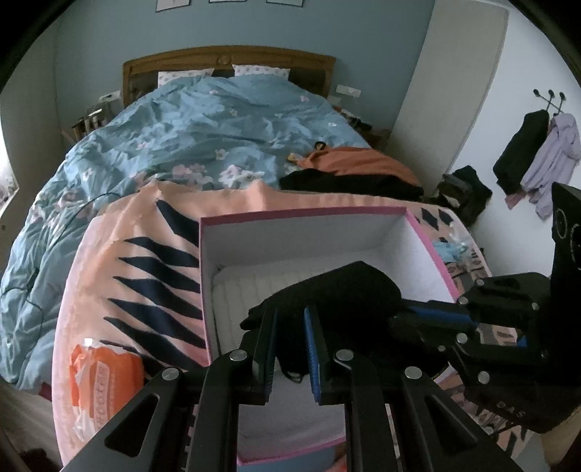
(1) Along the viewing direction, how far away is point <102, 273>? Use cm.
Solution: 26.1 centimetres, roughly.
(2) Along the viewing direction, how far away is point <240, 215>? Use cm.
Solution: 24.2 centimetres, roughly.
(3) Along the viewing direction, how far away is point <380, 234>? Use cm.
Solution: 34.7 centimetres, roughly.
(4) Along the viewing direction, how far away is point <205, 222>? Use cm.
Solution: 23.3 centimetres, roughly.
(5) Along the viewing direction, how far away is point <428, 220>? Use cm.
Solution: 49.4 centimetres, roughly.
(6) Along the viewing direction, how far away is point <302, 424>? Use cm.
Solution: 20.6 centimetres, roughly.
